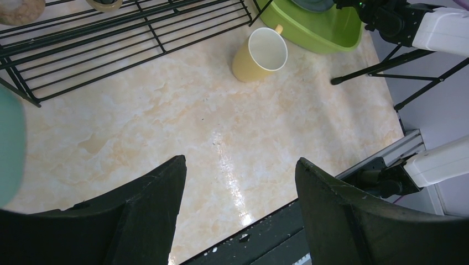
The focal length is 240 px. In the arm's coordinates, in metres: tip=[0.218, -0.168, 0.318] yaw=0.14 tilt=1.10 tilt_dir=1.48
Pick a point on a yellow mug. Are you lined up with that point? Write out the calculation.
Yellow mug: at (266, 38)
Where the gripper would land if it went straight down: (168, 172)
Offset right in the picture ≈ 0.148 m
Offset up in the picture ≈ 0.244 m
Picture right, in the arm's axes = (cos(yaw), sin(yaw)) = (cos(0.14), sin(0.14)) = (0.990, 0.140)
Picture up, in the arm's axes = (-sin(yaw), cos(yaw)) = (-0.140, 0.990)
Move = offset right · picture right + offset up · picture up = 0.148 · (0.990, 0.140) + 0.244 · (-0.140, 0.990) = (0.112, 0.262) m
Target = tip + move = (0.218, -0.168) + (0.112, 0.262) = (0.330, 0.094) m
Distance to move = √(0.112² + 0.262²) = 0.285 m
Lined up (within 0.02 m)? 0.285 ≥ 0.02, so no
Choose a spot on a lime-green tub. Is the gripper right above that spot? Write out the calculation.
Lime-green tub: at (309, 32)
Where the gripper would land if it went straight down: (168, 172)
Offset right in the picture ≈ 0.261 m
Offset up in the picture ≈ 0.290 m
Picture right, in the arm's axes = (cos(yaw), sin(yaw)) = (cos(0.14), sin(0.14)) = (0.990, 0.140)
Picture up, in the arm's axes = (-sin(yaw), cos(yaw)) = (-0.140, 0.990)
Move = offset right · picture right + offset up · picture up = 0.261 · (0.990, 0.140) + 0.290 · (-0.140, 0.990) = (0.218, 0.324) m
Target = tip + move = (0.218, -0.168) + (0.218, 0.324) = (0.436, 0.156) m
Distance to move = √(0.218² + 0.324²) = 0.391 m
Lined up (within 0.02 m)? 0.391 ≥ 0.02, so no
